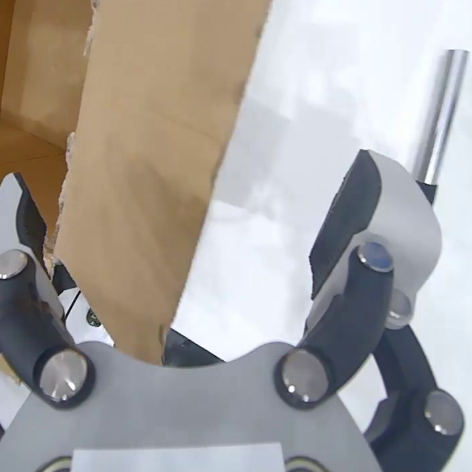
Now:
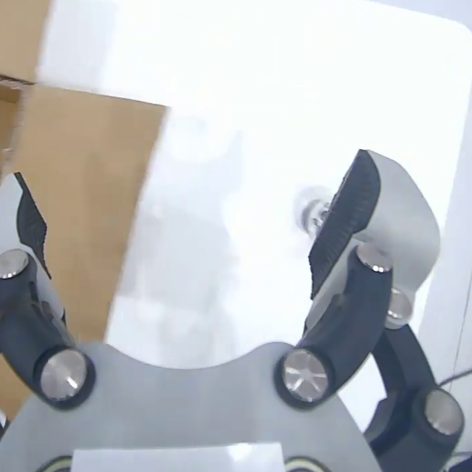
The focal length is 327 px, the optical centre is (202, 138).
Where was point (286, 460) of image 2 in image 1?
on the gripper
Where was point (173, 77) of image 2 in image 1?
out of view
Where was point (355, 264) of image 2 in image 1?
on the gripper
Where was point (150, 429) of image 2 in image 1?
on the gripper
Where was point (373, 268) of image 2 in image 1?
on the gripper
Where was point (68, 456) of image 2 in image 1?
on the gripper
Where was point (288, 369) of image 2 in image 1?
on the gripper
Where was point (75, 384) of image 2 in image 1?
on the gripper
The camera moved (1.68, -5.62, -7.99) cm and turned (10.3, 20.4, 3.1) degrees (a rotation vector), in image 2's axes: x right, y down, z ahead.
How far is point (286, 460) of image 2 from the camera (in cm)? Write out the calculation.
Same point in image 1: it moves with the camera, so can't triangulate
Depth by eye ~ 4.9 cm
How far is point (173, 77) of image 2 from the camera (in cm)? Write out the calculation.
Same point in image 1: out of view, so can't triangulate
Depth by eye ~ 39.8 cm
